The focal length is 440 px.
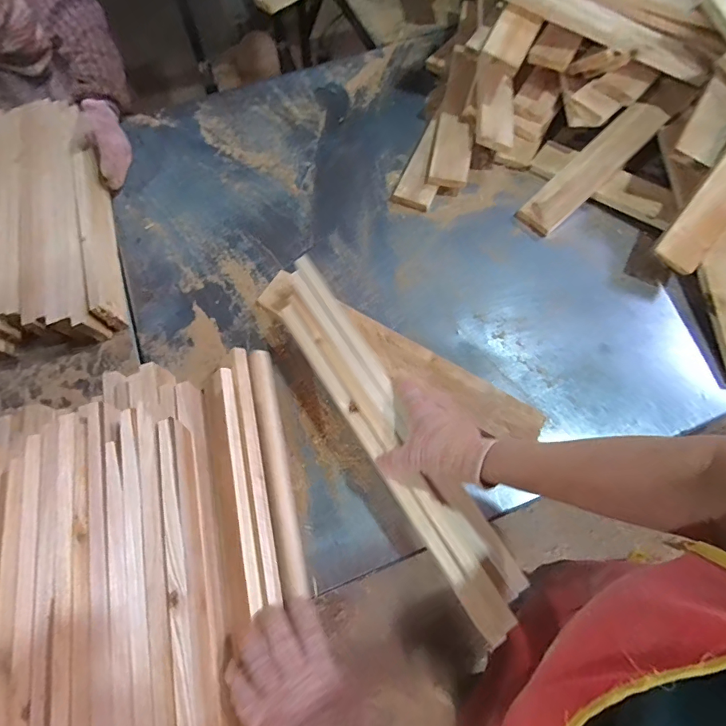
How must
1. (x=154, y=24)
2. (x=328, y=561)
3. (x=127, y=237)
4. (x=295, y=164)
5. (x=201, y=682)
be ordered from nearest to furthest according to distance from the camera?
(x=201, y=682) → (x=328, y=561) → (x=127, y=237) → (x=295, y=164) → (x=154, y=24)

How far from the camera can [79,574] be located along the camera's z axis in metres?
0.461

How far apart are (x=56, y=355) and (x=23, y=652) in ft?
1.569

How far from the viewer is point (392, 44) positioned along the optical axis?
108.4 centimetres

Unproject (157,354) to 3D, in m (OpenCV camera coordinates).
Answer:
(-0.336, -0.014, 0.716)

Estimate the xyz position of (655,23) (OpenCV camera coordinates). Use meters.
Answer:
(0.533, -0.618, 0.797)

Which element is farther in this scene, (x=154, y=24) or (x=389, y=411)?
(x=154, y=24)

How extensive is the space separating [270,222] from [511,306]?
0.471 m

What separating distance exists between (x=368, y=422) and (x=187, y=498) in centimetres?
23.7

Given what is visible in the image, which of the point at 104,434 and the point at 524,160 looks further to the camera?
the point at 524,160

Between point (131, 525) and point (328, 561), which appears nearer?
point (131, 525)

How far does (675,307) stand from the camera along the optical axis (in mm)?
748

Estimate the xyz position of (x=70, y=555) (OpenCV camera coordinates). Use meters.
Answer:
(-0.315, 0.206, 0.470)

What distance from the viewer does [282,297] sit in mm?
729

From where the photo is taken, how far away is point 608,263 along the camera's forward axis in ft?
2.640

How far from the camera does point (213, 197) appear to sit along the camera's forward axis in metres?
0.864

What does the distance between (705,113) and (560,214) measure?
0.256 meters

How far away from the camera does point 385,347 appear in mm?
697

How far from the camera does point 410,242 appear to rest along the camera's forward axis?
2.615 ft

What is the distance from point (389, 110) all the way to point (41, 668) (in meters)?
1.078

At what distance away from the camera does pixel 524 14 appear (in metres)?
0.800

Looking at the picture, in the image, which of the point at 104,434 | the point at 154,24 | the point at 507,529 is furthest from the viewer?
the point at 154,24

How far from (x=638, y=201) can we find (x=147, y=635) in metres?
0.999
